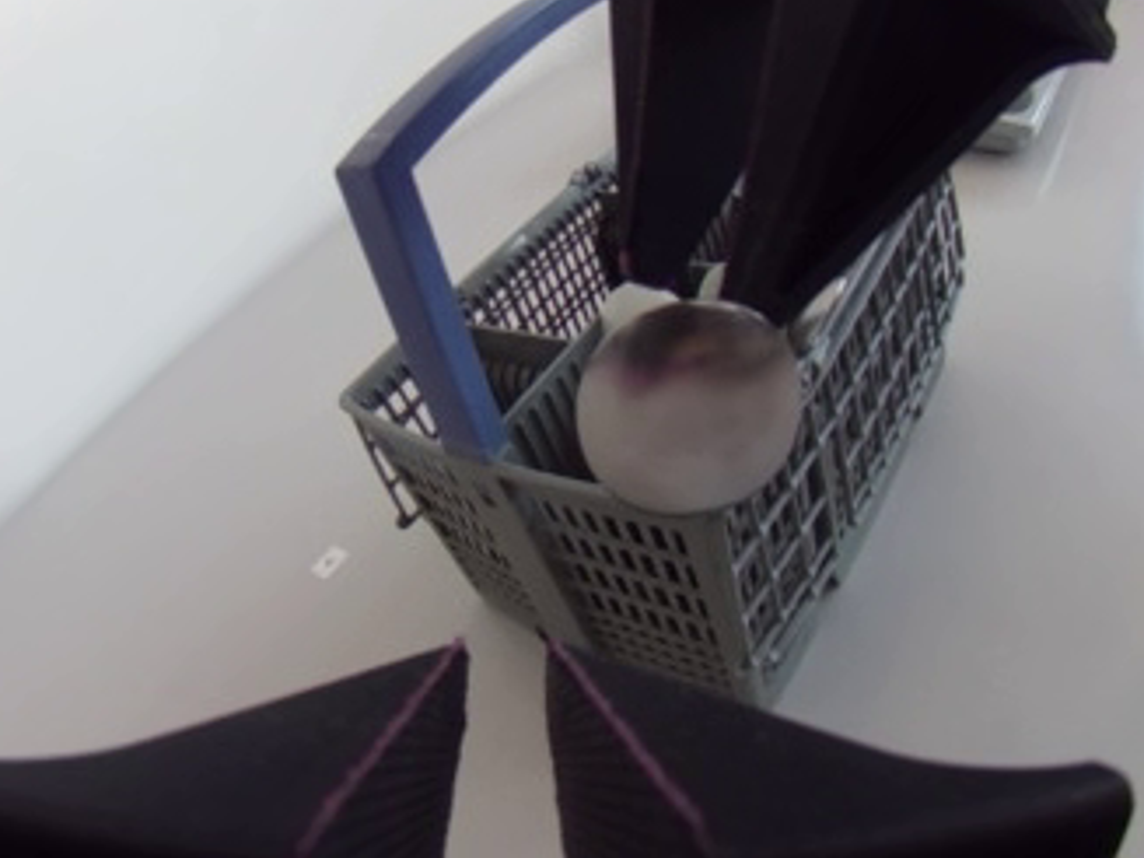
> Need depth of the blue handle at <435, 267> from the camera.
0.188 metres
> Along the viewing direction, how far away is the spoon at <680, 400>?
0.130 metres
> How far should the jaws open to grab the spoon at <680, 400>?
0.040 metres
